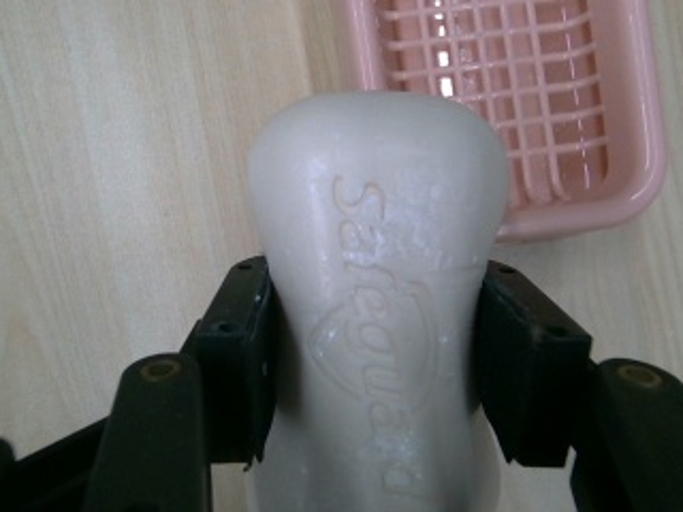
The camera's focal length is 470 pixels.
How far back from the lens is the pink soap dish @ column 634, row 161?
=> The depth is 136 mm.
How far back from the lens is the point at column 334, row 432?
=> The depth is 69 mm.
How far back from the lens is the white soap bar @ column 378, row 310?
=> The depth is 68 mm.
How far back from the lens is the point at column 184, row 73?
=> The depth is 161 mm.
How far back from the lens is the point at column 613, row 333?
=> The depth is 166 mm.
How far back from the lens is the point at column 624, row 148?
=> The depth is 139 mm.
